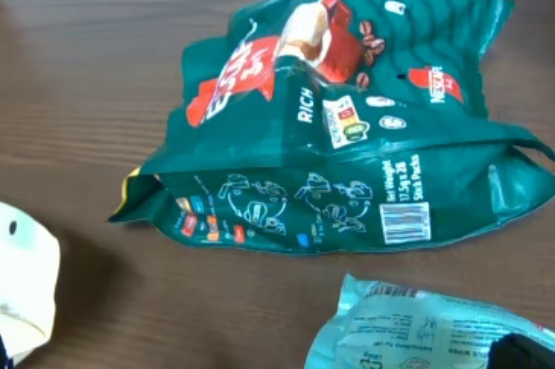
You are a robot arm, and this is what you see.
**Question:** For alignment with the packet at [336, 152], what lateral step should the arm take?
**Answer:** 4.3 centimeters to the right.

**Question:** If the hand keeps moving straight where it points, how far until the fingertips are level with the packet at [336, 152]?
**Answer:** 14.4 centimeters.

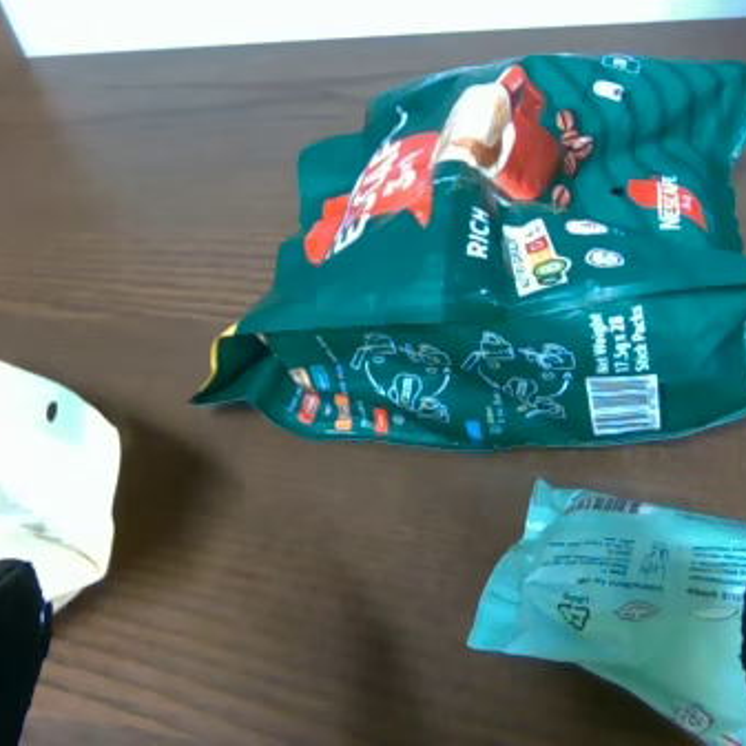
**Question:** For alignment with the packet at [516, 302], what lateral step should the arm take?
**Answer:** 4.1 centimeters to the right.

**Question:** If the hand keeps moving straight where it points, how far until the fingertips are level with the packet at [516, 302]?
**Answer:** 14.5 centimeters.

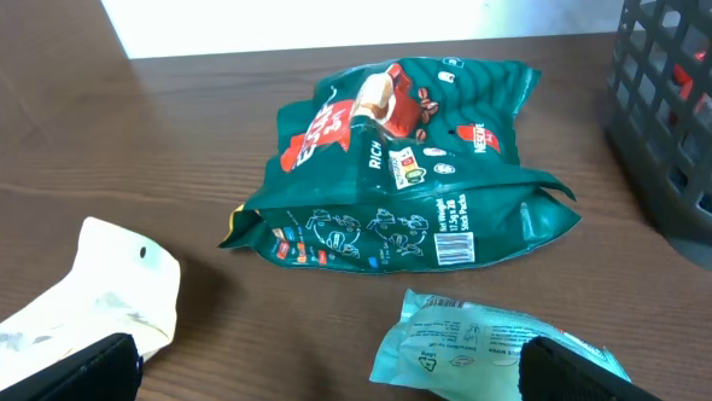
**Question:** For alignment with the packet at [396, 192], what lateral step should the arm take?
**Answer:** 4.1 centimeters to the right.

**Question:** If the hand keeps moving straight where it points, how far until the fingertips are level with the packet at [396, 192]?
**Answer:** 14.4 centimeters.

